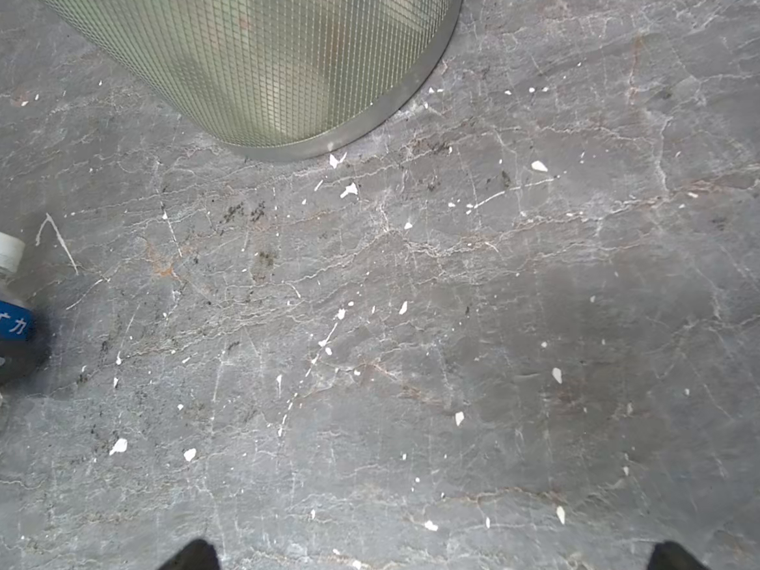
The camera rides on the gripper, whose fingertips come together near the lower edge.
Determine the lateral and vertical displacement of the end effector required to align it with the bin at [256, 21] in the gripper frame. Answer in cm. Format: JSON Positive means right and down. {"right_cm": -7.4, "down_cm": -10.6}
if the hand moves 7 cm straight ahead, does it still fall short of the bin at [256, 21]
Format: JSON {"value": true}
